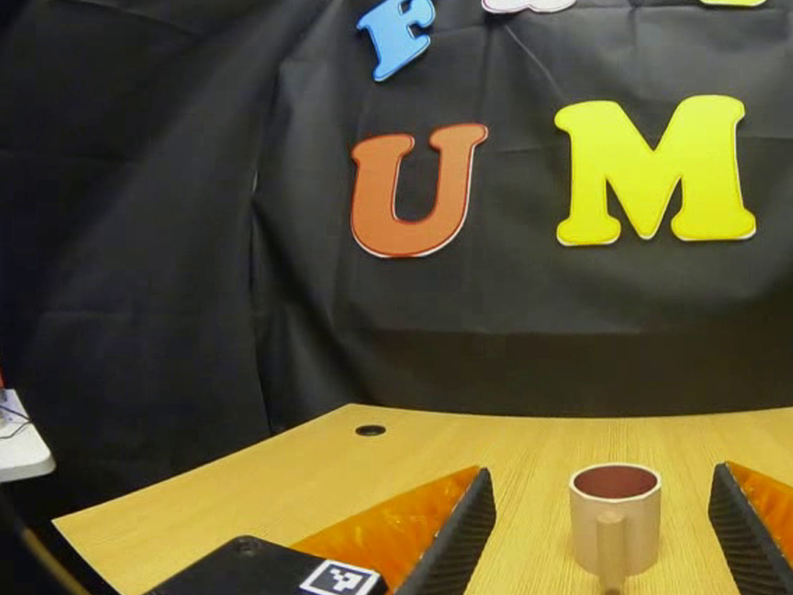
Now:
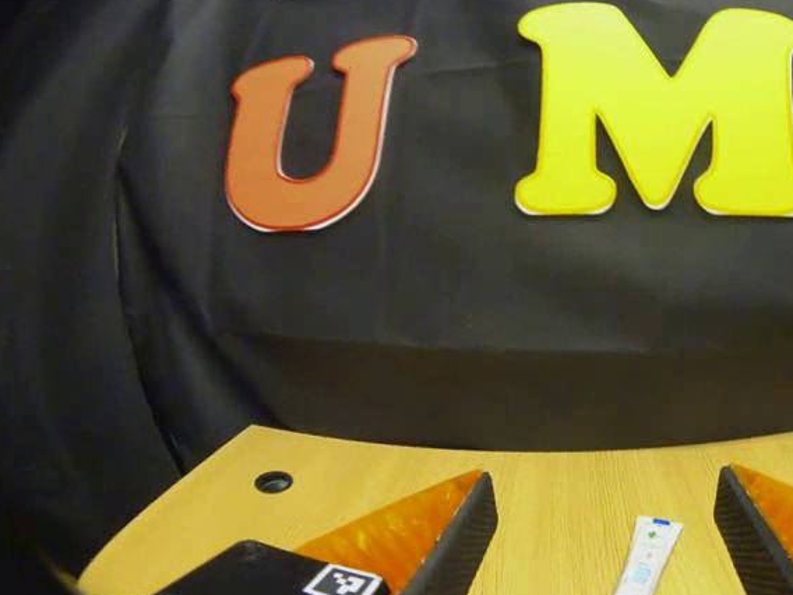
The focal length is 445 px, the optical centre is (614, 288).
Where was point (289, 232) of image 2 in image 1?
[402, 257]
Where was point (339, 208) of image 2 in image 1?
[440, 242]
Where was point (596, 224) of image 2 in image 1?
[609, 250]
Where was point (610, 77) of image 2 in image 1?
[614, 154]
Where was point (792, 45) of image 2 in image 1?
[736, 118]
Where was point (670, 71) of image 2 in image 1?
[653, 147]
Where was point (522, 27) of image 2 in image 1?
[557, 121]
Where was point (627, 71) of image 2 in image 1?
[624, 149]
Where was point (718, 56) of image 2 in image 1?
[684, 133]
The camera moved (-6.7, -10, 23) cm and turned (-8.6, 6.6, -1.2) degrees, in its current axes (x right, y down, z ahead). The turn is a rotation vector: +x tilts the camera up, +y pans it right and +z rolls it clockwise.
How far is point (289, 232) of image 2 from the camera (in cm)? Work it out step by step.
Same point in image 1: (402, 257)
Lens distortion: too large to triangulate
Depth ≈ 41.7 cm
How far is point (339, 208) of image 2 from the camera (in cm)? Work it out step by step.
Same point in image 1: (440, 242)
Lens distortion: too large to triangulate
Depth ≈ 41.9 cm
